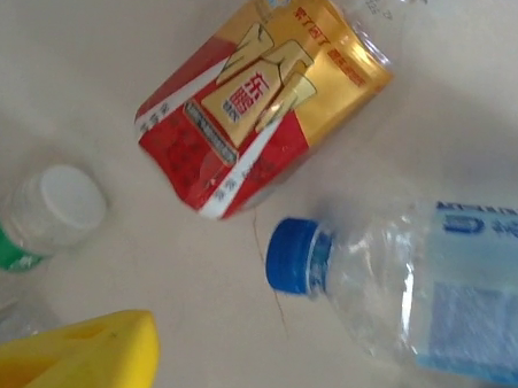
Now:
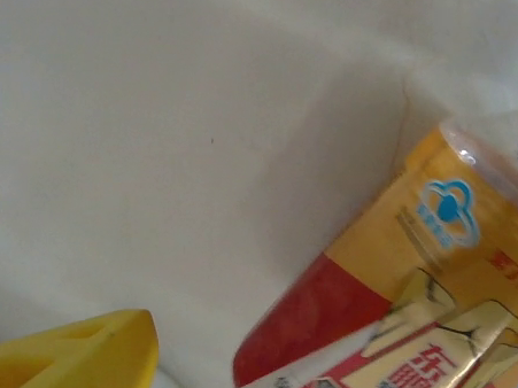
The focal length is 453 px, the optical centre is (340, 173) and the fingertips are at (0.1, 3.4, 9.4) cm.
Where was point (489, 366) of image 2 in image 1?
[290, 90]
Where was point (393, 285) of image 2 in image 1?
[240, 35]
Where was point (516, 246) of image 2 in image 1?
[308, 3]
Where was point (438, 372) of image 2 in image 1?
[258, 92]
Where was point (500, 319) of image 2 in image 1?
[296, 53]
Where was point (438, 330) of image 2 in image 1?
[261, 61]
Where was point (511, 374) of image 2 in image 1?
[308, 110]
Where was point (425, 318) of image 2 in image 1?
[255, 53]
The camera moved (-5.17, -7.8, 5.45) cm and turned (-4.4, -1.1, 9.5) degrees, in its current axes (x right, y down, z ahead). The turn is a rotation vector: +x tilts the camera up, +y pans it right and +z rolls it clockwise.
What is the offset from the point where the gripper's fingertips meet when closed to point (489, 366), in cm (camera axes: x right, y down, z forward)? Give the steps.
In image 1: (290, 90)
Lens distortion: small
Corrected for the turn = (290, 90) rotated by (4.4, 1.1, -9.5) degrees = (282, 63)
Shift in y = 63 − 366 = -303 px
Pixels from centre = 63 − 173 = -110 px
Depth = (focal length × move down − pixels from centre × move ahead) / shift = (453 × (-7.8) − (-110) × 5.45) / (-303) = (-3533.4 − (-599.5)) / (-303) = -2933.9 / (-303) = 9.7 cm
Right of the camera = (x − centre x) × depth / focal length = (489 − 340) × 9.7 / 453 = 3.2 cm
Down from the camera = (y − centre y) × depth / focal length = (366 − 173) × 9.7 / 453 = 4.1 cm
From the fingertips = (right, down, depth) − fingertips = (3.2, 4.1, 9.7) − (0.1, 3.4, 9.4) = (3.1, 0.7, 0.3) cm
Between the fingers? maybe
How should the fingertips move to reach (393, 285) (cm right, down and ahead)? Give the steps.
In image 1: (240, 35)
Lens distortion: small
Corrected for the turn = (240, 35) rotated by (4.4, 1.1, -9.5) degrees = (222, 15)
Shift in y = 15 − 285 = -270 px
Pixels from centre = 15 − 173 = -158 px
Depth = (focal length × move down − pixels from centre × move ahead) / shift = (453 × (-7.8) − (-158) × 5.45) / (-270) = (-3533.4 − (-861.1)) / (-270) = -2672.3 / (-270) = 9.9 cm
Right of the camera = (x − centre x) × depth / focal length = (393 − 340) × 9.9 / 453 = 1.2 cm
Down from the camera = (y − centre y) × depth / focal length = (285 − 173) × 9.9 / 453 = 2.4 cm
From the fingertips = (right, down, depth) − fingertips = (1.2, 2.4, 9.9) − (0.1, 3.4, 9.4) = (1.1, -1.0, 0.5) cm
Between the fingers? maybe
